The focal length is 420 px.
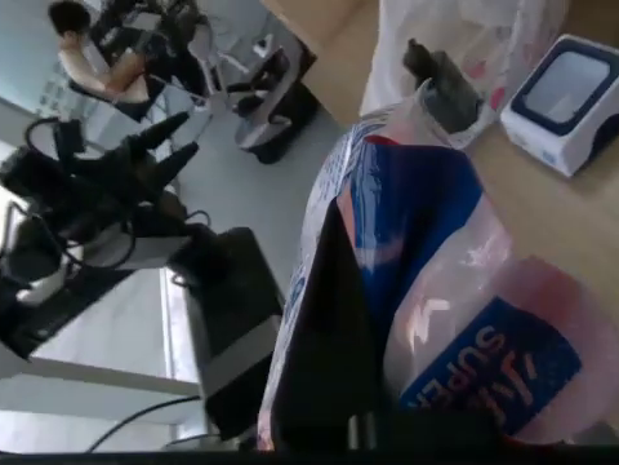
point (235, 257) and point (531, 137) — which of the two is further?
point (235, 257)

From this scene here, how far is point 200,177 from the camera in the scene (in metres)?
2.87

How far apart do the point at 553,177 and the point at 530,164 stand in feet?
0.11

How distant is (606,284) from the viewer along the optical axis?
372mm

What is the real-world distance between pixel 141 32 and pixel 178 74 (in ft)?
4.24

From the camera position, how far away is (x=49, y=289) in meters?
0.62

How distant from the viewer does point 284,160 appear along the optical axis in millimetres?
2222

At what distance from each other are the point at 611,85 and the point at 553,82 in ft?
0.18

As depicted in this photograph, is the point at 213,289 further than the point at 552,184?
Yes

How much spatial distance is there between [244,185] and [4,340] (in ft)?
5.97

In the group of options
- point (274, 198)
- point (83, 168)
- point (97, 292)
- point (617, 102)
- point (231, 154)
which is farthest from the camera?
point (231, 154)

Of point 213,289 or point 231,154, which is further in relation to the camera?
point 231,154

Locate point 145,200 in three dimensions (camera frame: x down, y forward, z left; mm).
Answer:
(-41, 556, 211)

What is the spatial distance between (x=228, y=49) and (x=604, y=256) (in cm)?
327.7

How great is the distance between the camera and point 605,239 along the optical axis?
0.39 meters

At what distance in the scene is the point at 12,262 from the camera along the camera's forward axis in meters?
0.58

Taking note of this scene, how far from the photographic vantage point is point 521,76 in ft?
1.61

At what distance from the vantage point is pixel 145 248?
57.7 centimetres

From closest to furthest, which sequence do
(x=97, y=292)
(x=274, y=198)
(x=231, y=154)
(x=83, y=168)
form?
(x=83, y=168), (x=97, y=292), (x=274, y=198), (x=231, y=154)

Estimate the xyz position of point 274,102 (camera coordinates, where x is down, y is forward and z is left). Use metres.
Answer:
(-0.642, 2.096, 0.171)

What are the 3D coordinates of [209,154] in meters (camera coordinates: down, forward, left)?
(-0.535, 2.922, 0.677)

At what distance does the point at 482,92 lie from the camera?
0.56m

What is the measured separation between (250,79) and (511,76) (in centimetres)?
198.8
